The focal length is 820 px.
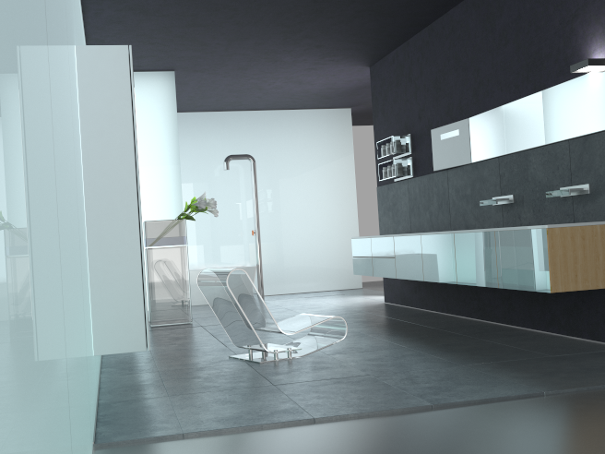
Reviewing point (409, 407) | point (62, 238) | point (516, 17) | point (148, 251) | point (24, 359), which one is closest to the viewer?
point (24, 359)

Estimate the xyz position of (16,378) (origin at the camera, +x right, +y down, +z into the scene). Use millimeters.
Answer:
(-471, 249, 1344)

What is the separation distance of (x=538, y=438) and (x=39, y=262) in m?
3.14

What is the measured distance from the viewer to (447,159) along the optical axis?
33.3ft

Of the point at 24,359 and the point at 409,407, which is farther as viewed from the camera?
the point at 409,407

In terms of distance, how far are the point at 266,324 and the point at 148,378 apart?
4.11ft

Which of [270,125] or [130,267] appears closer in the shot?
[130,267]

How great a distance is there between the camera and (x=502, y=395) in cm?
529

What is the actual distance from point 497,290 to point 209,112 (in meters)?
8.78

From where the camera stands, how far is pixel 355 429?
470 cm

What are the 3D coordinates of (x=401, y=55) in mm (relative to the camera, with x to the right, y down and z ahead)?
(1424, -2456, 11748)

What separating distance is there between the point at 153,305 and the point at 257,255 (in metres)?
4.50

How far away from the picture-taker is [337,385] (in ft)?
19.8

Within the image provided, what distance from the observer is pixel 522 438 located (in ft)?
14.0

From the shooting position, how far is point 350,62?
41.6ft

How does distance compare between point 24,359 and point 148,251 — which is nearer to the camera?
point 24,359

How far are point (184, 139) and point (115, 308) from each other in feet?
35.2

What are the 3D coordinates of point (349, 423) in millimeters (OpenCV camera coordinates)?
(284, 1169, 4870)

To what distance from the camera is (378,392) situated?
5650 mm

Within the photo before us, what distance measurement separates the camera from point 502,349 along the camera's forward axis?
7304 mm

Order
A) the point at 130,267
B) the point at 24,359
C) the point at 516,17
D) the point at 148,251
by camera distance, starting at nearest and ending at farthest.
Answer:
the point at 24,359 → the point at 130,267 → the point at 516,17 → the point at 148,251

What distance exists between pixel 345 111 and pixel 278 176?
1.99 meters

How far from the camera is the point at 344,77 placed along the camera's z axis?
13.9 m
